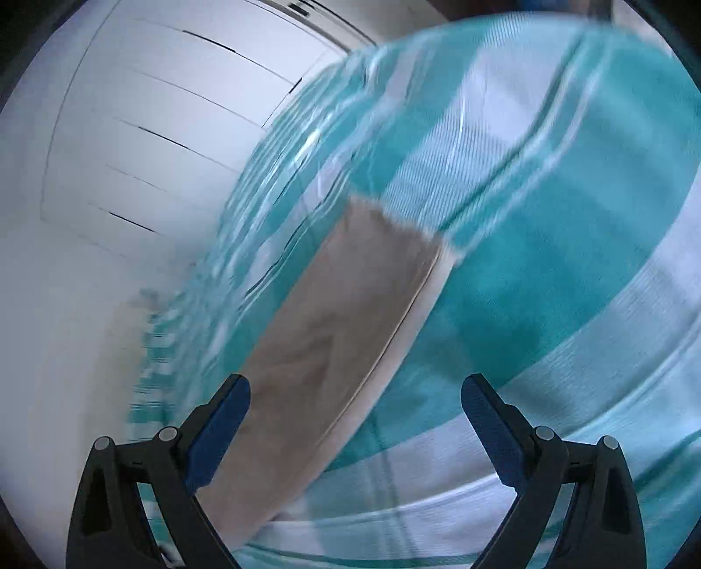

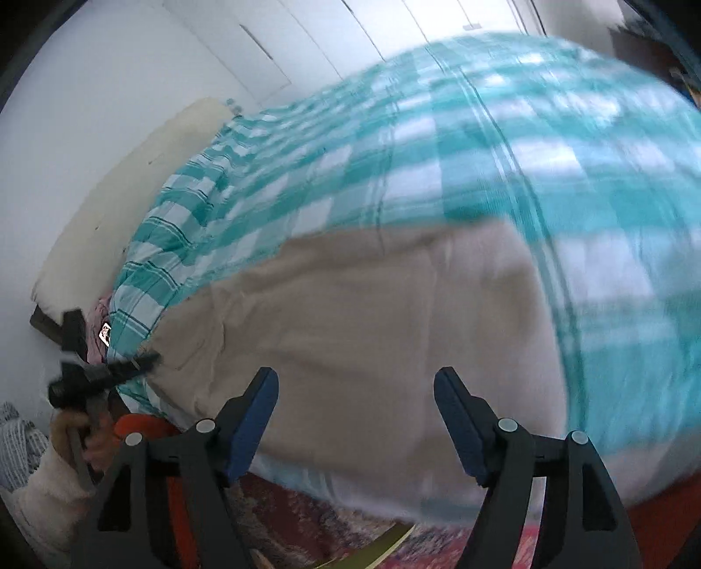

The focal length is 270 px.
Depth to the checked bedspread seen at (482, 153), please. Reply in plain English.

274 mm, roughly.

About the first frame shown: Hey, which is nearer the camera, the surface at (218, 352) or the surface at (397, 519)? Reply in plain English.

The surface at (397, 519) is in front.

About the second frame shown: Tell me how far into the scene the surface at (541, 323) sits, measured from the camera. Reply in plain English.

I'd estimate 132 mm.

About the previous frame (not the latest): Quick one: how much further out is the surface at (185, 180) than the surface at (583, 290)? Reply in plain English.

1506 mm, approximately.

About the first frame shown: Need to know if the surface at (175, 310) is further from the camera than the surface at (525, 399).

Yes.

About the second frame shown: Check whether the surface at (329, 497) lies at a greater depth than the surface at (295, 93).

No.

